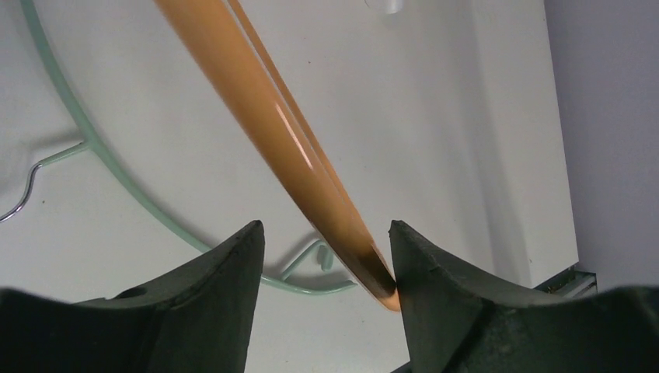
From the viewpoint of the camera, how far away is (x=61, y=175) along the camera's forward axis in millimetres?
206

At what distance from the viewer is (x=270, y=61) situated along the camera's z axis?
0.965 ft

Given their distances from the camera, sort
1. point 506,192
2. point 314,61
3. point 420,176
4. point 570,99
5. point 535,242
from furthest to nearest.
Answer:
point 570,99
point 535,242
point 506,192
point 420,176
point 314,61

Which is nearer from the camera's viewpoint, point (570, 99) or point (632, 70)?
point (632, 70)

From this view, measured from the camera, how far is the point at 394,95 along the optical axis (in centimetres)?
38.1

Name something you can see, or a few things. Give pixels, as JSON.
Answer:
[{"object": "teal hanger", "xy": [134, 189]}]

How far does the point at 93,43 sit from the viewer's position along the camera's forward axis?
0.22 metres

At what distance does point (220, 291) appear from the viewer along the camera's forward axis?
9.0 cm

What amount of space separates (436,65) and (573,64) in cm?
42.3

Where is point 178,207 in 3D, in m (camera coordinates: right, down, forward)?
(-0.111, 0.015, 0.243)

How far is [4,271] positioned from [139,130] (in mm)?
110

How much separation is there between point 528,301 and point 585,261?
79.3cm

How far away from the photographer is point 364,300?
13.11 inches

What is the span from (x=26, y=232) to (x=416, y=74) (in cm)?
39.1

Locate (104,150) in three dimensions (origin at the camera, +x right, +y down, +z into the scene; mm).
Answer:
(-150, -25, 219)

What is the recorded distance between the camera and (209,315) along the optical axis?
82 mm

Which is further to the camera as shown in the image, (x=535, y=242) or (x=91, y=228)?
(x=535, y=242)

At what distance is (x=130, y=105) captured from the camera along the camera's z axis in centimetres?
23.1
